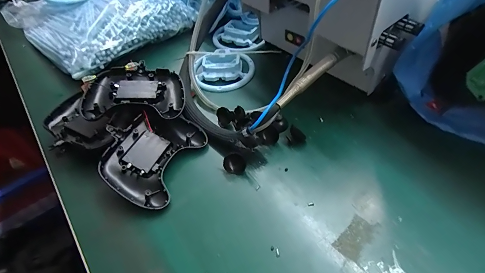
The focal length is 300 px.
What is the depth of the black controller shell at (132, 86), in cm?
40.0
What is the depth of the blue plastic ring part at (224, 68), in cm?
47.6
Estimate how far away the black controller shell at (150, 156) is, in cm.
36.8
